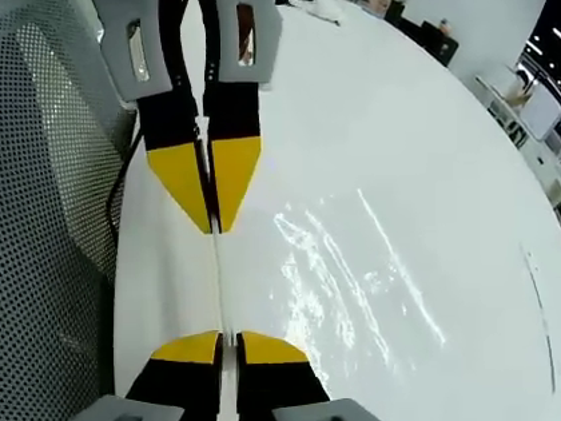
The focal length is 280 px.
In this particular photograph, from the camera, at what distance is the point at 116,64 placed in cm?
9.3

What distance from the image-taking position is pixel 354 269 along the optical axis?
221mm

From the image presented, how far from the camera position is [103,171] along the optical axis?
19.7cm

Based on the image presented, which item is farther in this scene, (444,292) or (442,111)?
(442,111)

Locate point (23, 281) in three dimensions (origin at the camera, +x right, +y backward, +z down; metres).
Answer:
(-0.132, -0.099, 0.042)

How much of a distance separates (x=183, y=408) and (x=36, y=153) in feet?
0.569

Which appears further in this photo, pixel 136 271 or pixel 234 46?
pixel 136 271

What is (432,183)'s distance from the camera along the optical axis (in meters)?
0.344

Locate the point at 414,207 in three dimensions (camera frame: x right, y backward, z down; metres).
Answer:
(0.154, -0.296, -0.001)

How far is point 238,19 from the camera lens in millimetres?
92

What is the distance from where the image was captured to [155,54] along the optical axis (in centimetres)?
9.5

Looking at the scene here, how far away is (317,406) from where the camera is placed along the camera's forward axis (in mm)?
55

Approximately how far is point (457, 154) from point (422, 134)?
0.095 meters

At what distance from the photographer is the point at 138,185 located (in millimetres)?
195

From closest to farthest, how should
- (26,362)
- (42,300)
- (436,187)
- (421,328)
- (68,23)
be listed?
(26,362) < (42,300) < (68,23) < (421,328) < (436,187)

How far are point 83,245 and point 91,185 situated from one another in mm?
50

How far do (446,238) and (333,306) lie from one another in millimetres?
187

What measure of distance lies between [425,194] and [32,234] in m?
0.385

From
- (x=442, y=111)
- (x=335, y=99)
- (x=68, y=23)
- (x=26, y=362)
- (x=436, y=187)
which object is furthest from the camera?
(x=442, y=111)

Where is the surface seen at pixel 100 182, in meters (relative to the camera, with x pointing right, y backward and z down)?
(-0.143, -0.192, -0.021)

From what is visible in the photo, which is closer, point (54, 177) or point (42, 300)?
point (42, 300)

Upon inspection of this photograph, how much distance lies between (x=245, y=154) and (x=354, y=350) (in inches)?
6.08

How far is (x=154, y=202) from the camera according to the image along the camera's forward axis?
0.192 m
